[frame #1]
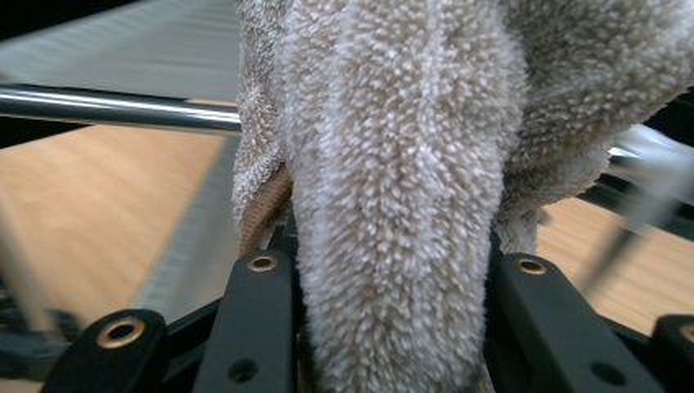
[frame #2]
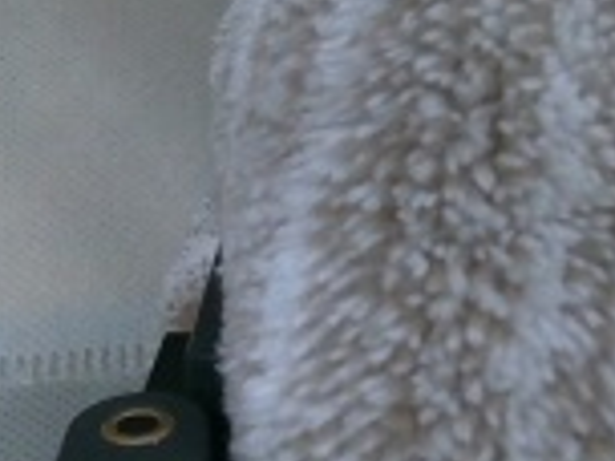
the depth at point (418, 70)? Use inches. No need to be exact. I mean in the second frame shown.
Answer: approximately 3 inches
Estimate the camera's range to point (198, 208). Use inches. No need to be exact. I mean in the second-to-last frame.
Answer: approximately 15 inches
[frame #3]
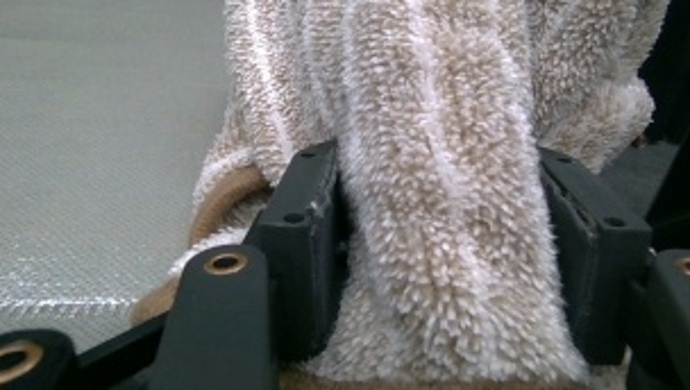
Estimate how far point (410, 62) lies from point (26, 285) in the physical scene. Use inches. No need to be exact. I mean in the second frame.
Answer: approximately 3 inches
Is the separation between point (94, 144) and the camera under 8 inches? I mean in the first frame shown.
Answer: no
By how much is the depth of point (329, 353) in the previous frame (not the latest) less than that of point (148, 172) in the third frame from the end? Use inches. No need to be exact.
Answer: 14 inches
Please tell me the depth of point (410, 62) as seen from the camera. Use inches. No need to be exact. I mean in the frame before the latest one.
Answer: approximately 3 inches
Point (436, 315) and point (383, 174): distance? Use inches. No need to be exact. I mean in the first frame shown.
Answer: approximately 1 inch
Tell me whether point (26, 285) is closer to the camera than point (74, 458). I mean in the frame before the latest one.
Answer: no
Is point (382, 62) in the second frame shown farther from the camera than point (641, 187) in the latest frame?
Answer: no
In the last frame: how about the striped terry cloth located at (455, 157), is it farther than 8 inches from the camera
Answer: no
